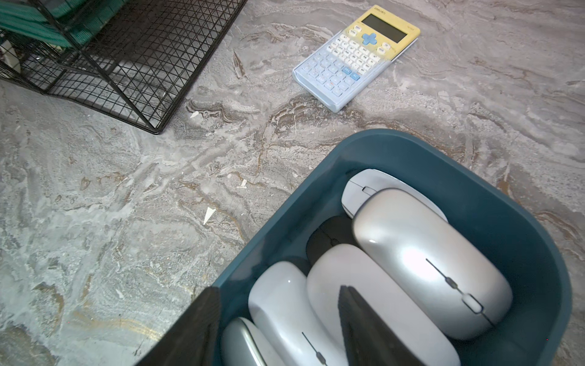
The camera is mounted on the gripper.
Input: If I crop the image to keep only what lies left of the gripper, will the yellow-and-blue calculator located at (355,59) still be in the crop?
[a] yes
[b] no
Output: b
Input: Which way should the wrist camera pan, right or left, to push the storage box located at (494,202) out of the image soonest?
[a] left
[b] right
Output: a
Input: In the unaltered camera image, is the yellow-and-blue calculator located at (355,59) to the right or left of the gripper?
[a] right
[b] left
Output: a
